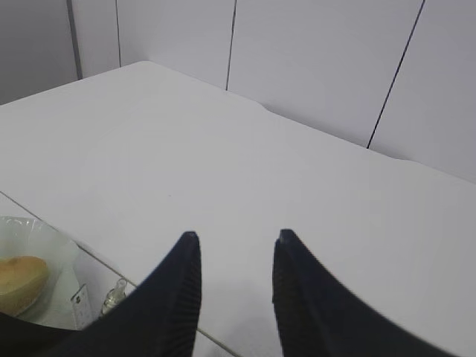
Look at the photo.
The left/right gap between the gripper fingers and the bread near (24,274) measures 22.7 cm to the left.
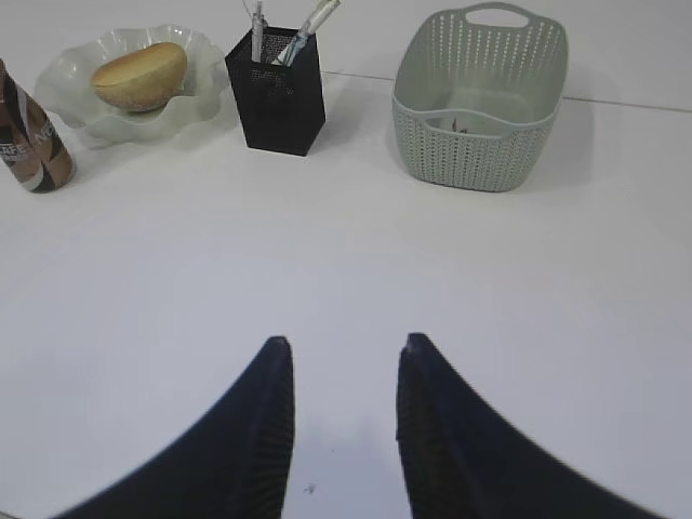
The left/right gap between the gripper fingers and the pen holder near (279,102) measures 5.6 cm to the left.
